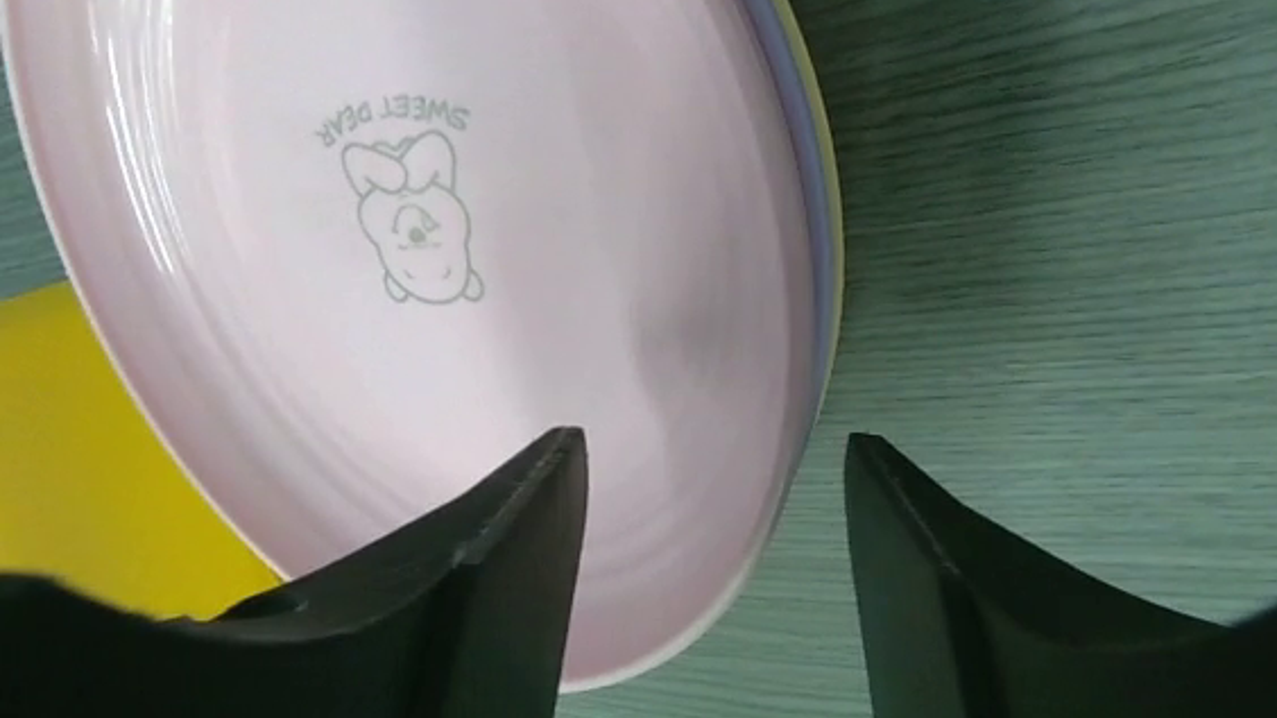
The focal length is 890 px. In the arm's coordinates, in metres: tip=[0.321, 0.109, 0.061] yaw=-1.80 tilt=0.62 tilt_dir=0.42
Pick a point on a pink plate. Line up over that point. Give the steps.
Pink plate: pixel (410, 184)
Going straight down, the gripper lands at: (739, 418)
Offset right in the image: about -0.081 m
Offset up in the image: about 0.033 m
Image right, in the arm's axes = (cos(yaw), sin(yaw)) = (cos(-1.80), sin(-1.80)) = (-0.227, -0.974)
Image up, in the arm's axes = (-sin(yaw), cos(yaw)) = (0.974, -0.227)
Move = offset right * image right + offset up * image up = -0.081 * (-0.227, -0.974) + 0.033 * (0.974, -0.227) = (0.051, 0.071) m
Target = tip + move = (0.321, 0.109) + (0.051, 0.071) = (0.372, 0.180) m
Distance to move = sqrt(0.051^2 + 0.071^2) = 0.087 m
Lined up before moving (within 0.02 m)? 0.087 >= 0.02, so no
